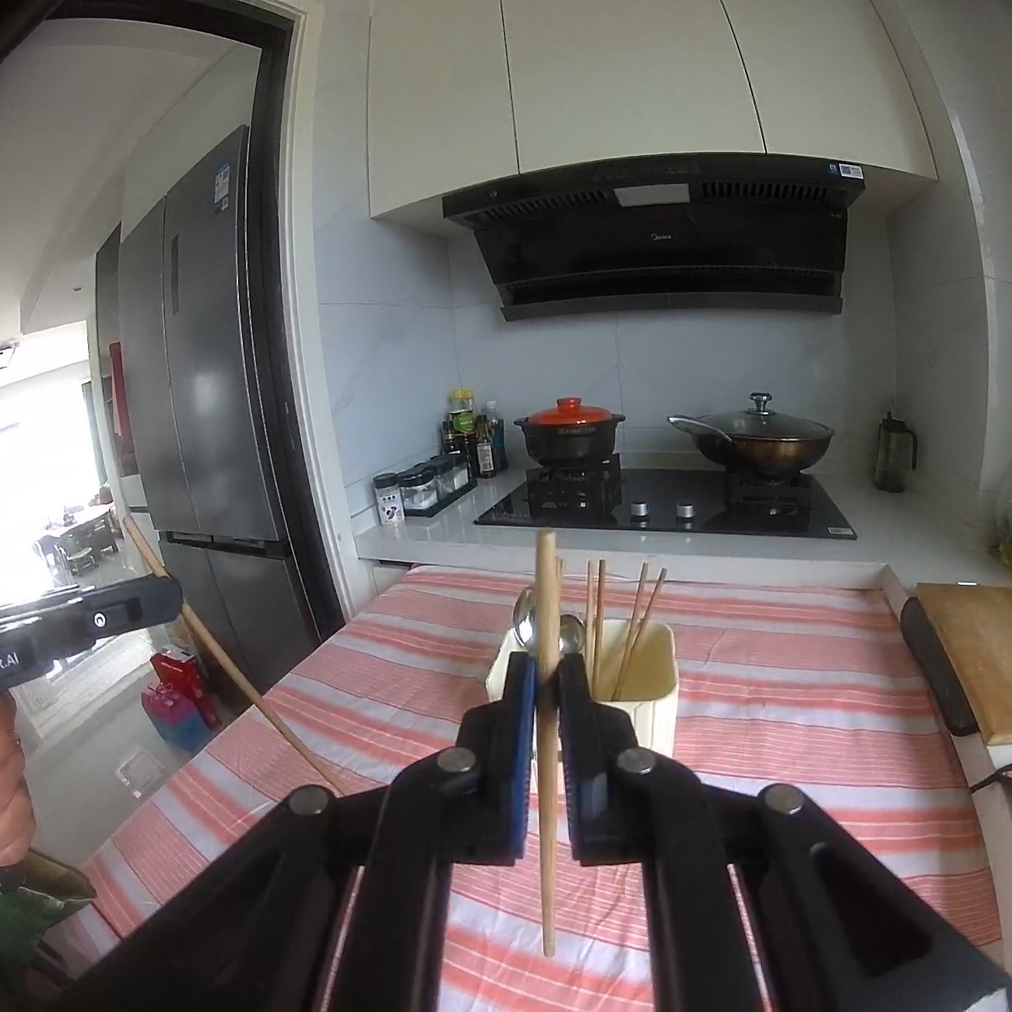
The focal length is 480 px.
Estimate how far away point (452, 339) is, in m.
1.323
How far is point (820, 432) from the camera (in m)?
0.831
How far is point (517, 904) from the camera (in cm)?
30.2
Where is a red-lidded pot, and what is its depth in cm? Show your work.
Pixel: (566, 433)
Edges: (523, 432), (616, 429)
Size in pixels = √((616 − 523)² + (432 − 429)²) = 93 px
Real size ≈ 20.5 cm
Distance = focal length × real size / size in pixels = 480 × 20.5 / 93 = 105.8 cm
